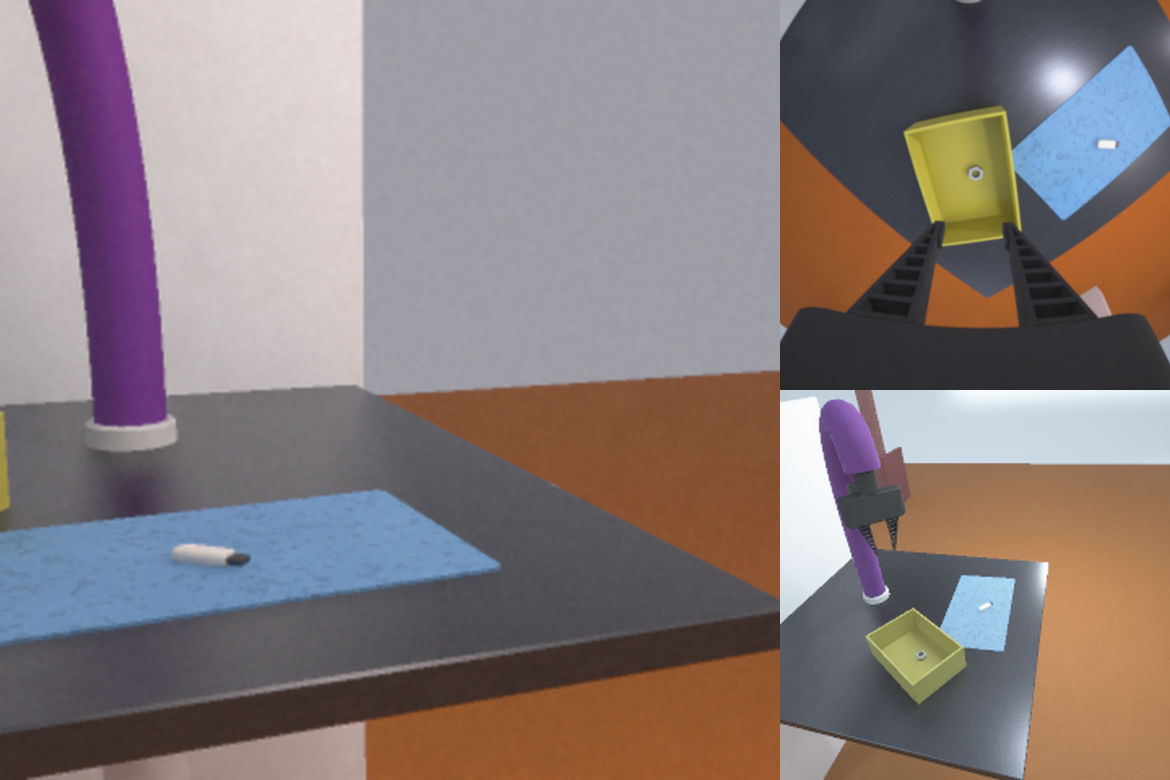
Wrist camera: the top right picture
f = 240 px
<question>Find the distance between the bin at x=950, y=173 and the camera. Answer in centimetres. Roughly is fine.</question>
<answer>I'd estimate 46 centimetres.</answer>
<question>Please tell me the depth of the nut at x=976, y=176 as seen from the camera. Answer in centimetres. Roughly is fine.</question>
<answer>The depth is 45 centimetres.</answer>
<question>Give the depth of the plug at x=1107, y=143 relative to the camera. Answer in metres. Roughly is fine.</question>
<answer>That's 0.41 metres.</answer>
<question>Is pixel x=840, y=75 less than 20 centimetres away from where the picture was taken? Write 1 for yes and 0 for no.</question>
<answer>0</answer>
